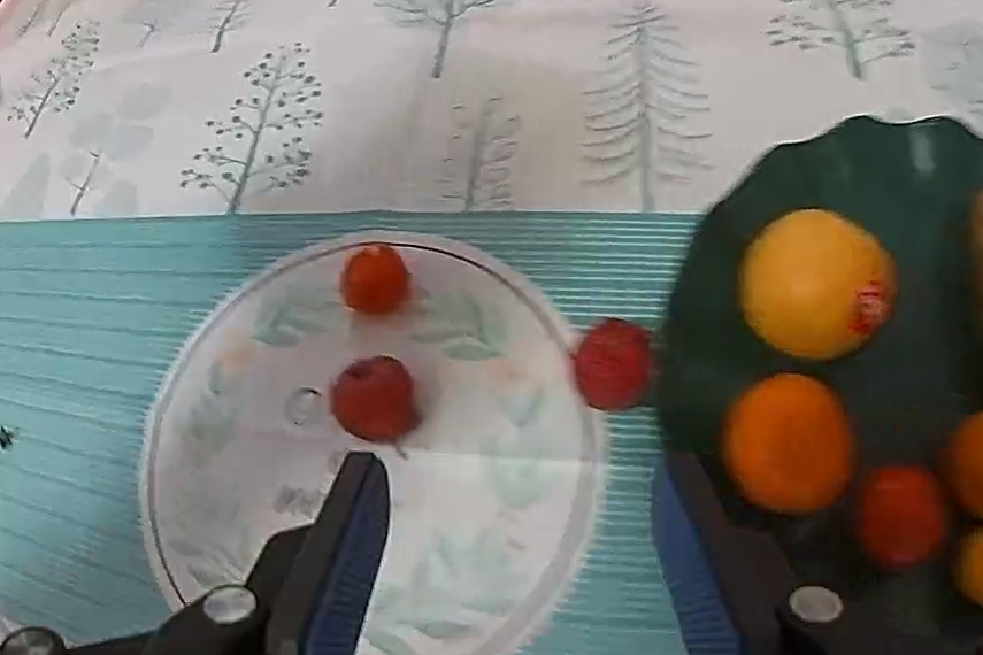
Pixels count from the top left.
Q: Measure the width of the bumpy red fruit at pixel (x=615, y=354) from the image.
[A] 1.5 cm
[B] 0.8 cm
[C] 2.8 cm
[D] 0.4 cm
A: C
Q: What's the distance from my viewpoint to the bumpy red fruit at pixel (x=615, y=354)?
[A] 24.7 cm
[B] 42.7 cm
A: A
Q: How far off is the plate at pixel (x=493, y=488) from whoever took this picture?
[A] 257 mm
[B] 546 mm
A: A
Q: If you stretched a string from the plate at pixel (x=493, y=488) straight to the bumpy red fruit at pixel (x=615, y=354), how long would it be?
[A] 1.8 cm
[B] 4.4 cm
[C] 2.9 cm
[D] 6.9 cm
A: D
